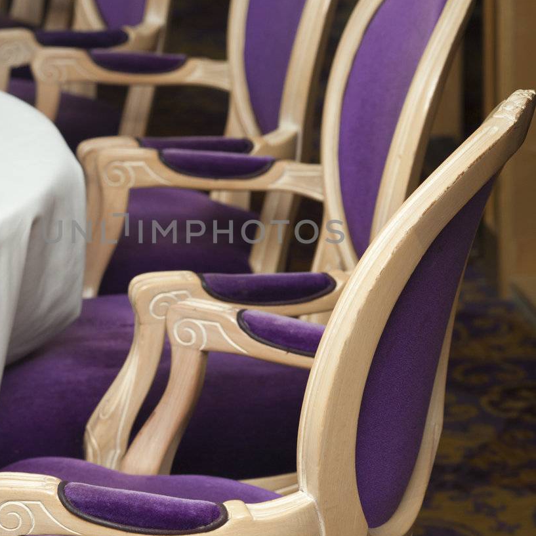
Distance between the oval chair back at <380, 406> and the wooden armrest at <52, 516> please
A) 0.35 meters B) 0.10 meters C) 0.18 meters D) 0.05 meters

A) 0.35 meters

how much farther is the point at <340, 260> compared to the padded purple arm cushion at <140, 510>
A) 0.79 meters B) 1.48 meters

A) 0.79 meters

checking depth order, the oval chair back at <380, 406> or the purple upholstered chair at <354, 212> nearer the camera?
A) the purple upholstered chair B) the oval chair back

B) the oval chair back

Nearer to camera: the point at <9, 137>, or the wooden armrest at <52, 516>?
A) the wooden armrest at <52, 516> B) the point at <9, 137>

A) the wooden armrest at <52, 516>

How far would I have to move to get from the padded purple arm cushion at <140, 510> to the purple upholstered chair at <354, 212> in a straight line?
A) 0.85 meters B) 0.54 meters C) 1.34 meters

A) 0.85 meters

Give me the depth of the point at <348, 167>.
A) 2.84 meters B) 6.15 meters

A) 2.84 meters

